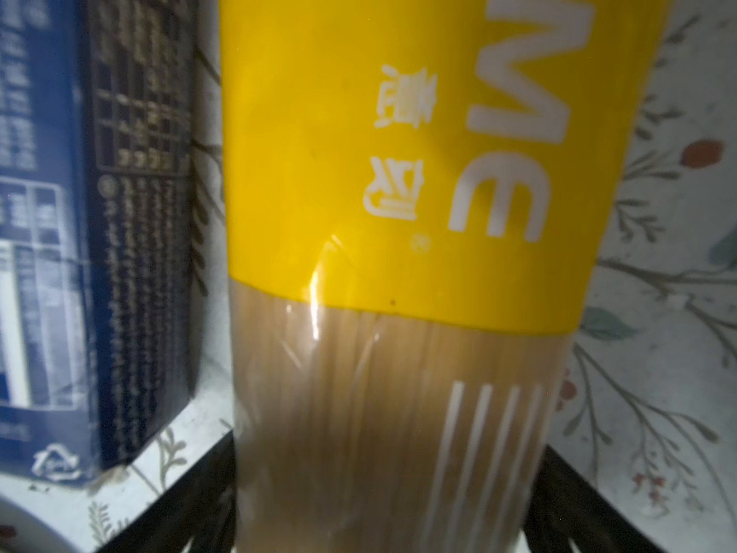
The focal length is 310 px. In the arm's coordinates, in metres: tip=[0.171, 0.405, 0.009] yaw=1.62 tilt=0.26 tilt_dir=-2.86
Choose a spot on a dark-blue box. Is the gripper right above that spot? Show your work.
Dark-blue box: pixel (73, 73)
Spot straight below the gripper: (379, 439)
Gap right in the picture ~ -0.047 m
Gap up in the picture ~ 0.087 m
Picture right, in the arm's axes = (cos(yaw), sin(yaw)) = (cos(1.62), sin(1.62)) = (-0.049, 0.999)
Picture up, in the arm's axes = (-sin(yaw), cos(yaw)) = (-0.999, -0.049)
Move = gap right * picture right + gap up * picture up = -0.047 * (-0.049, 0.999) + 0.087 * (-0.999, -0.049) = (-0.085, -0.051) m
New position = tip + move = (0.171, 0.405) + (-0.085, -0.051) = (0.086, 0.354) m
Length of the move = sqrt((-0.085)**2 + (-0.051)**2) = 0.099 m
Lined up (within 0.02 m)? 0.099 >= 0.02, so no
